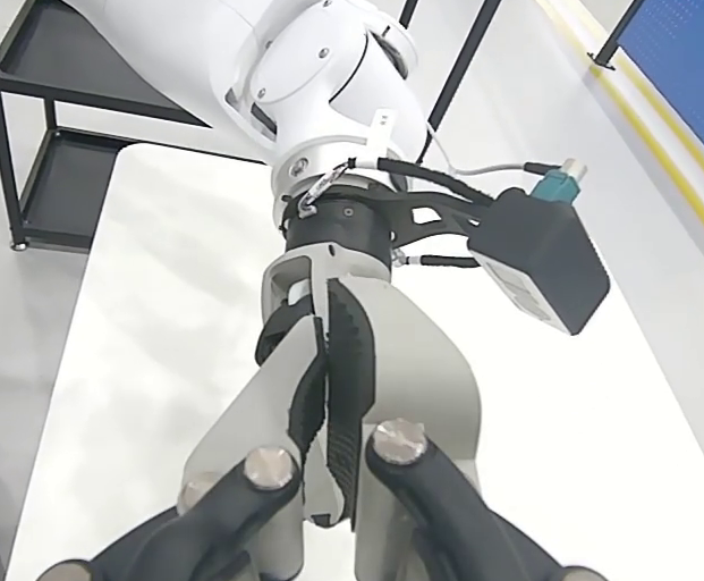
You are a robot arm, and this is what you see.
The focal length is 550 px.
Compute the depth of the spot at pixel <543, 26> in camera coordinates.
193.7 centimeters.

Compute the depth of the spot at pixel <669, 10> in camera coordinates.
165.3 centimeters.

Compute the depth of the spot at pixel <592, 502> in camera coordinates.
45.2 centimeters.

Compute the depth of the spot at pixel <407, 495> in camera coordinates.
8.0 centimeters.

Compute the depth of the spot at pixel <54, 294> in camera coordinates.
87.5 centimeters.

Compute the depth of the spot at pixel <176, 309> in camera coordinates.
43.4 centimeters.

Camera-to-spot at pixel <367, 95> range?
28.6 centimeters.

